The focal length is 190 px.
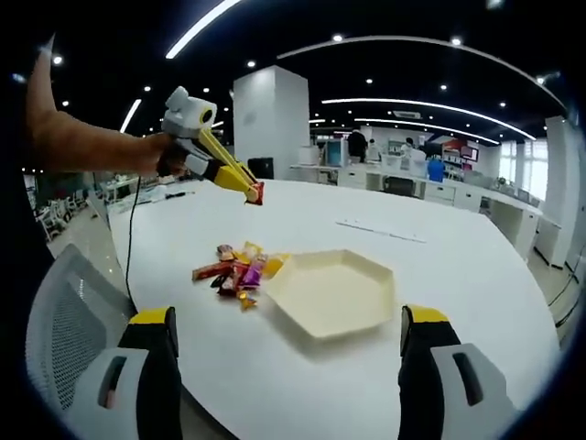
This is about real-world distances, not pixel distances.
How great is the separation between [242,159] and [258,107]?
98.2 centimetres

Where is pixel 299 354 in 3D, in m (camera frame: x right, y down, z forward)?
(0.013, 0.162, 0.202)

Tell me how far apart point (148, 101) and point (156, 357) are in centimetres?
521.6

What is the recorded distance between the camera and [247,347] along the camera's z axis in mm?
211

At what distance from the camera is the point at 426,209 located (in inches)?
29.86

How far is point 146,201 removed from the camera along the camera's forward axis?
1.011 meters

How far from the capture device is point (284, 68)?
2604 mm

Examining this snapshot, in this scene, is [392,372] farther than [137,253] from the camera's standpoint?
No

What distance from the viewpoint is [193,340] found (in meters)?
0.212

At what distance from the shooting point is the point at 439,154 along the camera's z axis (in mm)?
3837

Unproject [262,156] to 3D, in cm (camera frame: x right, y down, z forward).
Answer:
(-44.8, -111.2, 300.8)

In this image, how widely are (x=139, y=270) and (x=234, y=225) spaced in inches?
13.56

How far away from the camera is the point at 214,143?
0.880ft

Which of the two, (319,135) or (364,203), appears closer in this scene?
(364,203)

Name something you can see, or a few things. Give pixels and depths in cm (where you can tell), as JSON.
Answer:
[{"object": "red packet", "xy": [258, 192], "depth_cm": 26.8}, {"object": "table", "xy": [476, 302]}]

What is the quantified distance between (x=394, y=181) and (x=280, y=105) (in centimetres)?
230.5

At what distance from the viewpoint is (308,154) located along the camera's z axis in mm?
2764

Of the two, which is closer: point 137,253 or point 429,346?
point 429,346
